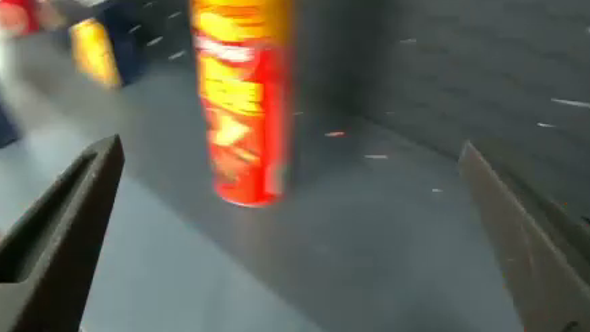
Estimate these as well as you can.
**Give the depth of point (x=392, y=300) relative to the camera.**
approximately 35.5 centimeters

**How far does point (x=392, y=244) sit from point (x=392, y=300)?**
approximately 5.4 centimeters

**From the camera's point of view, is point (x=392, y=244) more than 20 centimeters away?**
yes

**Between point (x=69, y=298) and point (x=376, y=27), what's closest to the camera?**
point (x=69, y=298)

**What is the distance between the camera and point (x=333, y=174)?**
approximately 44.9 centimeters

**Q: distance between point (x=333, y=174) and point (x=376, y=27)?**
approximately 14.8 centimeters

